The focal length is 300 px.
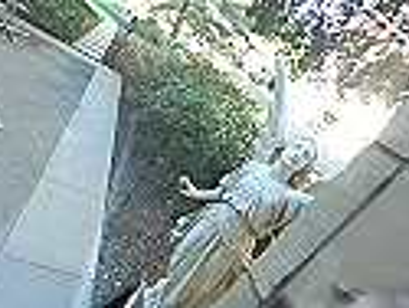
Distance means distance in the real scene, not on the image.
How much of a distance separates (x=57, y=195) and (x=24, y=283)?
581mm

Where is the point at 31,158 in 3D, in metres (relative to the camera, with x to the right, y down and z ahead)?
(-1.084, 0.031, 1.829)

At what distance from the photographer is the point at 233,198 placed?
1.042 m

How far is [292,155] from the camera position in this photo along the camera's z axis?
3.359 ft

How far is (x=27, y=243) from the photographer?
139.6 centimetres

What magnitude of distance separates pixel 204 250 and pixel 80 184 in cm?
117.2

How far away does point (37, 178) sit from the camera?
175.3 centimetres

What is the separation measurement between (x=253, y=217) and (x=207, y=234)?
172mm

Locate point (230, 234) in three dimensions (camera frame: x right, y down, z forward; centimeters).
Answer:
(9.1, 28.0, 103.3)

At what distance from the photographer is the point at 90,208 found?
5.878ft

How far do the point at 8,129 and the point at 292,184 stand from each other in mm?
1792

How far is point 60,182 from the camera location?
5.994 feet

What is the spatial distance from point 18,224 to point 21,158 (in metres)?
0.494

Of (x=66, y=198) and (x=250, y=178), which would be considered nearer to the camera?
(x=250, y=178)

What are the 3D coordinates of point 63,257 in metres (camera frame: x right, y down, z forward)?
(-0.696, 0.511, 1.449)

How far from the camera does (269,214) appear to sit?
3.302 ft

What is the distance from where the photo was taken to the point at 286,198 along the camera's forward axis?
1011 mm

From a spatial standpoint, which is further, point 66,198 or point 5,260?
point 66,198

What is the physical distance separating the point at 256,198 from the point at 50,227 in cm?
114.1

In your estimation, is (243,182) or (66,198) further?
(66,198)

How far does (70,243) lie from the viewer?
153.6cm
